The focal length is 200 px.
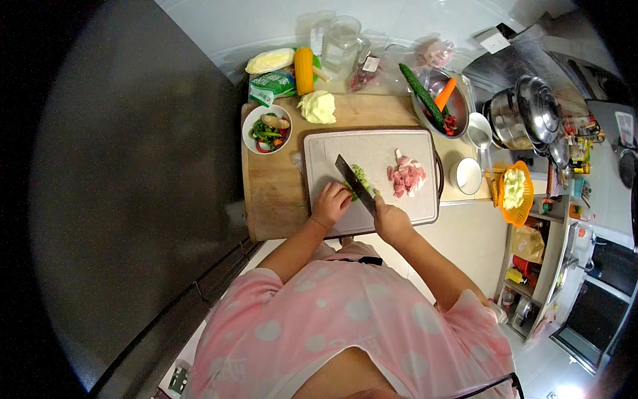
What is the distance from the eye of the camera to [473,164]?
607 millimetres

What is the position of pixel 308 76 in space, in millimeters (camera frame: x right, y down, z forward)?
(-80, -359, 477)

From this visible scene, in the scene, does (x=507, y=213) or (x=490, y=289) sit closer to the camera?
(x=507, y=213)

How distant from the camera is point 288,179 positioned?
0.562m

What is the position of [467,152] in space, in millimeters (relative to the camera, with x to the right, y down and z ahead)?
(496, -205, 645)

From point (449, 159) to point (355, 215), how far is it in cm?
40.5

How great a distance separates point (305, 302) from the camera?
24.9 cm

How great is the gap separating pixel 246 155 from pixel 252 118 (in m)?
0.119

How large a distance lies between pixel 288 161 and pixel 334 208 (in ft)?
0.641

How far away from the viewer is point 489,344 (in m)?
0.180

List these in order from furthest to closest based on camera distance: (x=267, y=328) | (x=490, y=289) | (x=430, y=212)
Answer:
(x=490, y=289), (x=430, y=212), (x=267, y=328)

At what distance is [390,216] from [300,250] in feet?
0.675

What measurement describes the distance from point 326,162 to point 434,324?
0.461 m

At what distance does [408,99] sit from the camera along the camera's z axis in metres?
0.561

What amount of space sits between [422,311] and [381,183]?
1.282 feet

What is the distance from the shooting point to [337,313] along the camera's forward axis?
9.43 inches

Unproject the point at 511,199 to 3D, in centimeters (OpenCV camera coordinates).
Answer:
(72.8, -2.8, 62.6)

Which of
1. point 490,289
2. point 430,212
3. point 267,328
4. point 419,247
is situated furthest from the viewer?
point 490,289

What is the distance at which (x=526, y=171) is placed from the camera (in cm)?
60.4

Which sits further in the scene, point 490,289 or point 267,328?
point 490,289

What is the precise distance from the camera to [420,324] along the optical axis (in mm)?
222

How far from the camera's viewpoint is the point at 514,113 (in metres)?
0.411
